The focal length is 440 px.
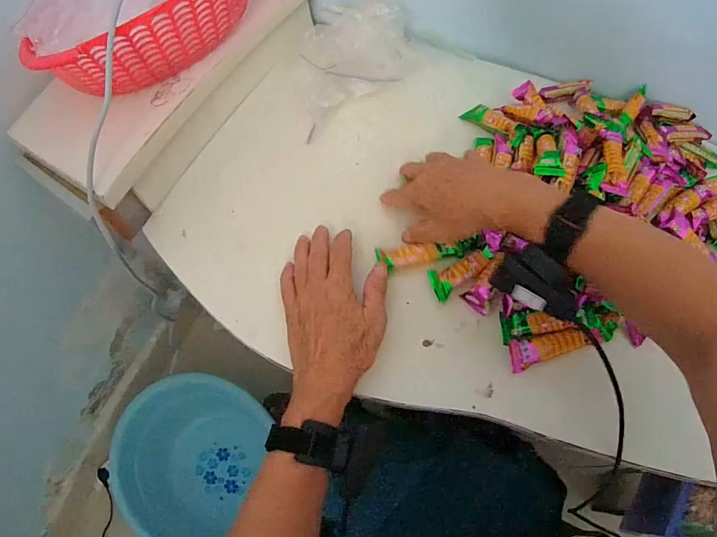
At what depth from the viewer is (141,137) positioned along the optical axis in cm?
42.5

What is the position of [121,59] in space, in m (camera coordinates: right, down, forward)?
(-0.261, -0.219, 0.387)

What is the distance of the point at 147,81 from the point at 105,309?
0.607 m

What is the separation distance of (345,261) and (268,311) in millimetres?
95

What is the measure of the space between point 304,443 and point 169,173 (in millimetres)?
373

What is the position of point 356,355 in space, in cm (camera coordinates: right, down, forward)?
(-0.2, 7.4, 36.8)

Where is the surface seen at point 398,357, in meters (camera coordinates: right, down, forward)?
(0.036, 0.083, 0.400)

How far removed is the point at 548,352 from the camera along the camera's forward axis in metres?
0.367

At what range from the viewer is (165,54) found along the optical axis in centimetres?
41.4

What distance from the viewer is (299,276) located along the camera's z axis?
0.423m

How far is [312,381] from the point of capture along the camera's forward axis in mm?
356

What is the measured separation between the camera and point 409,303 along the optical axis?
418mm

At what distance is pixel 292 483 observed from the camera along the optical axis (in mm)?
304

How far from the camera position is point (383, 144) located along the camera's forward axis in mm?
502

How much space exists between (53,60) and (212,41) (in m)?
0.195

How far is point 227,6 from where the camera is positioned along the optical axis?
0.427 metres

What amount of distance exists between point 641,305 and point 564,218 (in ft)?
0.283
